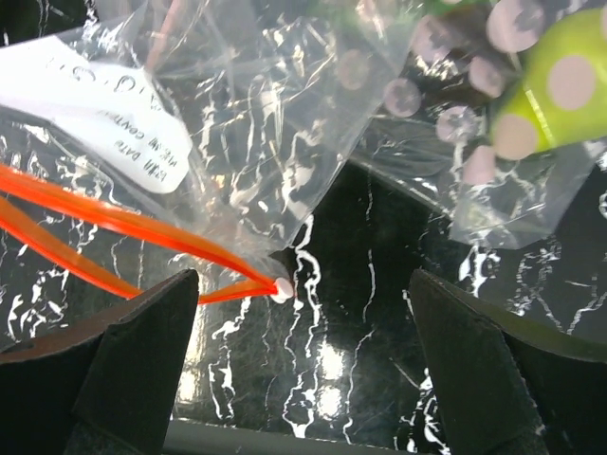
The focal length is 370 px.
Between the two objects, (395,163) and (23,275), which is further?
(23,275)

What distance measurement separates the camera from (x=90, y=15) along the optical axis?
0.957ft

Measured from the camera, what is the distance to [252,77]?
28.2cm

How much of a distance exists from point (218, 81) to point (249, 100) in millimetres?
29

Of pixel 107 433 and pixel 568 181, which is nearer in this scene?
pixel 107 433

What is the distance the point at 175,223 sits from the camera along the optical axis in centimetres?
28.8

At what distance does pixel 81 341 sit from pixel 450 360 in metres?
0.097

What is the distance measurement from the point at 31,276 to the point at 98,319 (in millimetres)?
266

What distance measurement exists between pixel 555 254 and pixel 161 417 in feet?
0.905

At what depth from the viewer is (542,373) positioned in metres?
0.067

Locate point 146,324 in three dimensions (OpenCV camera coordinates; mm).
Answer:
(-45, 26, 102)

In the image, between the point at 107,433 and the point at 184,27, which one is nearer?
the point at 107,433

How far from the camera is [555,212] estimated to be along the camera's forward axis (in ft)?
0.874

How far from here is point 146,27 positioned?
0.286 metres

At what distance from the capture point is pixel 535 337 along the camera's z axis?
8.0 centimetres

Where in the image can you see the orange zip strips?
(104,220)

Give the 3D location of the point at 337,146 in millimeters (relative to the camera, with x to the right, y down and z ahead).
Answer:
(22, -64, 278)

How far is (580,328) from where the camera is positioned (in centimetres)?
26.7
